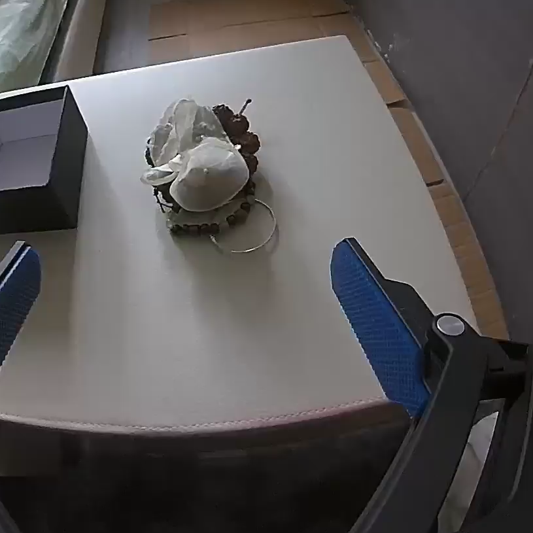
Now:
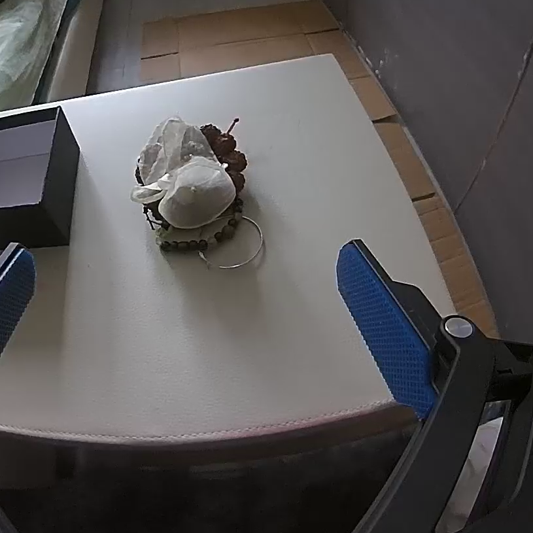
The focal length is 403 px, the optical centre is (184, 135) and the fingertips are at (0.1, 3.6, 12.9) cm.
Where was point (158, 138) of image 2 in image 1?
[169, 119]
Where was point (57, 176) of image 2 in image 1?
[64, 158]
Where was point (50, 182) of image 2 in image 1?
[57, 163]
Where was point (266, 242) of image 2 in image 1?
[279, 226]
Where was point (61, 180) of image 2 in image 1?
[69, 162]
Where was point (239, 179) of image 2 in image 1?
[252, 161]
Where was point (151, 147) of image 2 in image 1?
[162, 128]
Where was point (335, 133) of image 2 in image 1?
[350, 115]
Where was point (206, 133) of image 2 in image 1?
[219, 114]
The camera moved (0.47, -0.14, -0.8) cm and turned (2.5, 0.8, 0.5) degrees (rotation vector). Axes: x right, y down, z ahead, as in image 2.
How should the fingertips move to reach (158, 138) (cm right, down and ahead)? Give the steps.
In image 1: (169, 119)
Lens distortion: small
Without the rotation = (169, 119) rotated by (-2.5, -0.8, -0.5) degrees = (163, 137)
Disparity in x = 163 - 158 = 5 px, too small to triangulate
Depth ≈ 32.0 cm
Right of the camera = (x - centre x) · depth / focal length = (158 - 184) · 32.0 / 403 = -2.1 cm
Down from the camera = (y - centre y) · depth / focal length = (138 - 135) · 32.0 / 403 = 0.2 cm
Offset = (right, down, depth) - fingertips = (-2.1, 0.2, 32.0) - (0.1, 3.6, 12.9) = (-2.2, -3.4, 19.1) cm
Would closing now pinch that exact spot? no
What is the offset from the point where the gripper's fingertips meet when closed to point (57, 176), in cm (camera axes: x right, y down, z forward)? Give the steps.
In image 1: (64, 158)
Lens distortion: small
Without the rotation = (64, 158) rotated by (-2.5, -0.8, -0.5) degrees = (58, 177)
Disparity in x = 58 - 57 = 1 px, too small to triangulate
Depth ≈ 32.5 cm
Right of the camera ≈ -10.7 cm
Down from the camera ≈ 3.5 cm
Offset = (right, down, depth) - fingertips = (-10.7, 3.5, 32.5) - (0.1, 3.6, 12.9) = (-10.8, -0.1, 19.6) cm
Would closing now pinch that exact spot? no
